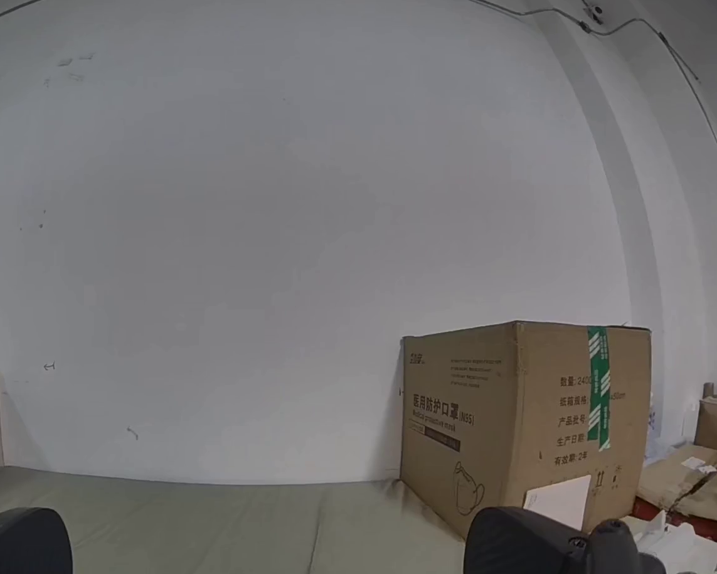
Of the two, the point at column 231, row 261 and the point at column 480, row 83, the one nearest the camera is the point at column 231, row 261.
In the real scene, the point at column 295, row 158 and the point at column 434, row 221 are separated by 569 millimetres, point to point.
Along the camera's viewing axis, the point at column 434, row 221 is 1369 millimetres out.
